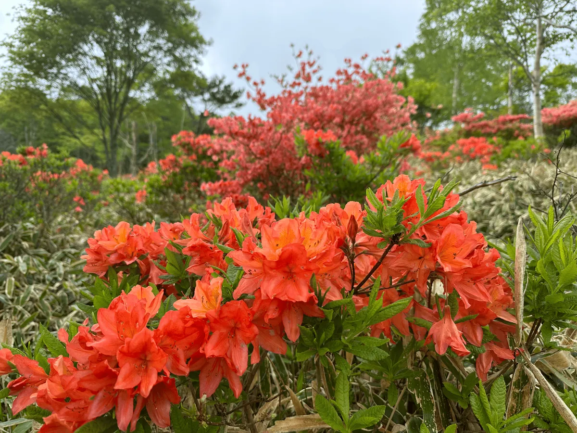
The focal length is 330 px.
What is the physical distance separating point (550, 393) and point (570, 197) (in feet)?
2.89

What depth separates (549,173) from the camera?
3.88 meters

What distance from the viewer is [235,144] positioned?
13.9 ft

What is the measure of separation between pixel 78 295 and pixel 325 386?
7.80 feet

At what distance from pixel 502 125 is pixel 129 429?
1456cm

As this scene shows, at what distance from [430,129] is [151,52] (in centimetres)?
1587

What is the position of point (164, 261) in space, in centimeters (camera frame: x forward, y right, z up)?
(110, -41, -15)

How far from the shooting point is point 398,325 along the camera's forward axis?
2.73 ft

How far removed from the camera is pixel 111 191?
5.48 meters

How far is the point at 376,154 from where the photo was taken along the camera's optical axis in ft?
10.3

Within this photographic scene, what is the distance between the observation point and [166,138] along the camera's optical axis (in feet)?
94.8

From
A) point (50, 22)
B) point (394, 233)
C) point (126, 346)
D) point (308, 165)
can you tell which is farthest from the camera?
point (50, 22)

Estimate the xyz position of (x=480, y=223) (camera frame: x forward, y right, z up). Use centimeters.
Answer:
(369, 213, -8)

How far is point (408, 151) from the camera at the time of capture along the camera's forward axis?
339cm

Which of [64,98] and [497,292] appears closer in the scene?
[497,292]

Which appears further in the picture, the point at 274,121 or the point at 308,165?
the point at 274,121

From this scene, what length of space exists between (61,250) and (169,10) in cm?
1661

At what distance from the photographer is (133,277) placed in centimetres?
102

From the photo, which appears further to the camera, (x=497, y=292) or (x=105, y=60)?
(x=105, y=60)

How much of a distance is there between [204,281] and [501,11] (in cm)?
1100

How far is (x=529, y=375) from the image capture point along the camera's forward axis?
79 centimetres

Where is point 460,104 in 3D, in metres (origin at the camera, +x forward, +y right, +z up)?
(23.19, 12.04, 7.84)

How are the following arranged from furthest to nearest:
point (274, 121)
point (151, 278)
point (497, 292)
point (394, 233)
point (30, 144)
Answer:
1. point (30, 144)
2. point (274, 121)
3. point (151, 278)
4. point (497, 292)
5. point (394, 233)
